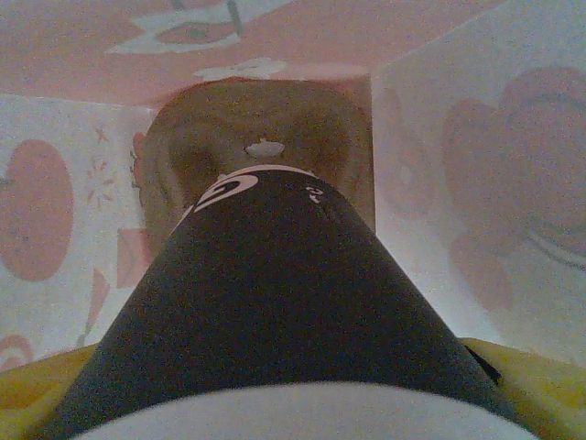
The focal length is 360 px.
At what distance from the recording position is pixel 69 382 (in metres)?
0.067

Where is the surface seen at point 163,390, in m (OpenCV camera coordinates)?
(-0.017, 0.023, 0.048)

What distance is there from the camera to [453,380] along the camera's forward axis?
0.054 metres

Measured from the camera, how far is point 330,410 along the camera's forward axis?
0.045 m

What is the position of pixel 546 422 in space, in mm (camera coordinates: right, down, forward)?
(44, 34, 61)

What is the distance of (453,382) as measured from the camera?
0.054m

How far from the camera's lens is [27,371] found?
0.072 metres

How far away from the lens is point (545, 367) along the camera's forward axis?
7.2 centimetres

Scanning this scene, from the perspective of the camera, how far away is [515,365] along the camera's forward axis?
73 mm

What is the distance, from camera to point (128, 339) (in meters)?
0.060

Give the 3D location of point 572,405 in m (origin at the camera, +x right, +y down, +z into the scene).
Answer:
(0.047, 0.031, 0.060)

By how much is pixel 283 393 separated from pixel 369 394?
0.011 meters

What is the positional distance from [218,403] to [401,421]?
23 millimetres

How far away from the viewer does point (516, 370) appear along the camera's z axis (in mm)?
71
